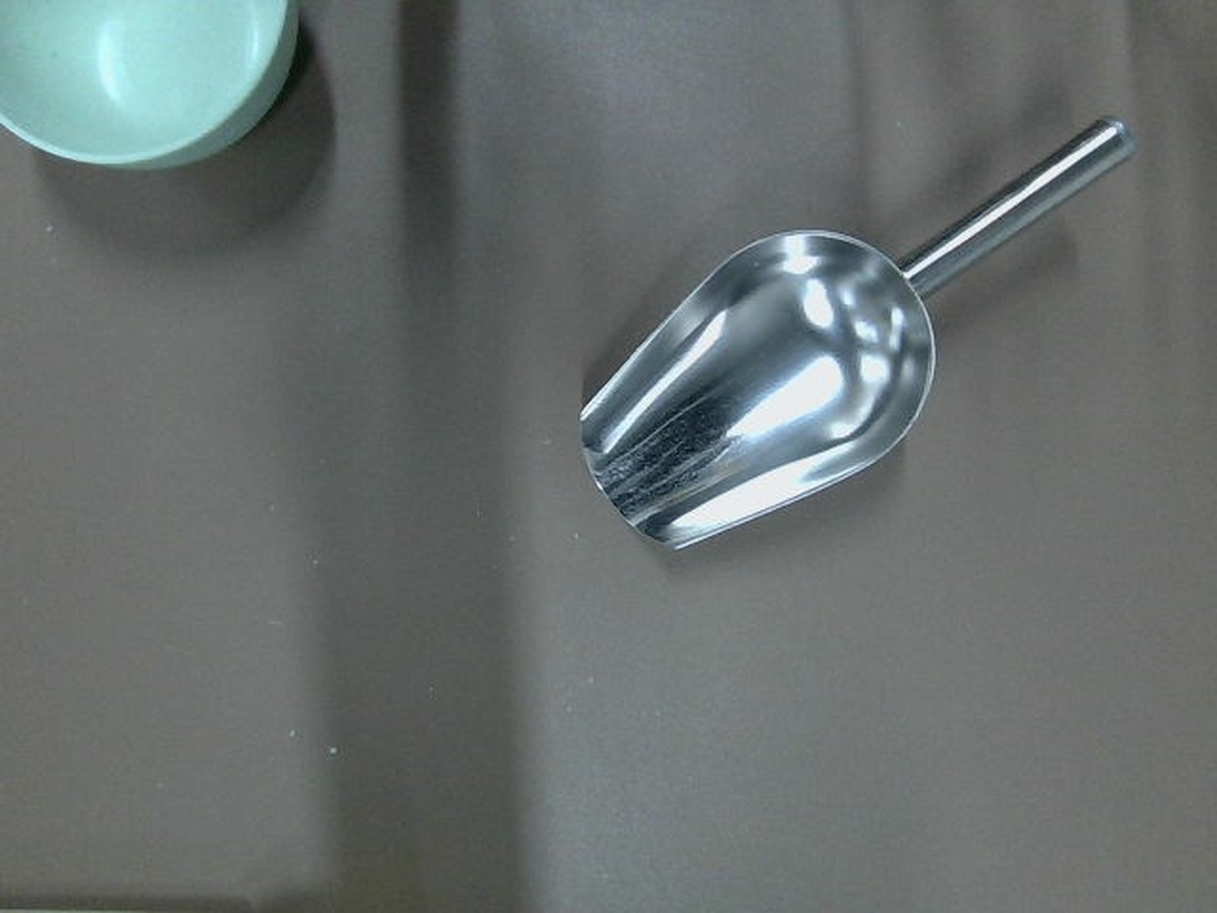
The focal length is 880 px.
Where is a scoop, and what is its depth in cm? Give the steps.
Pixel: (771, 392)
Opposite edges: (785, 234), (933, 382)
Apparent size = √((933 - 785)² + (382 - 234)²) = 209 px
Real size ≈ 8.0 cm
Distance = focal length × real size / apparent size = 880 × 8.0 / 209 = 33.7 cm
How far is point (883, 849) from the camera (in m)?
0.380
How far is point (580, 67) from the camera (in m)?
0.380
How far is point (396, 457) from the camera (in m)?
0.384
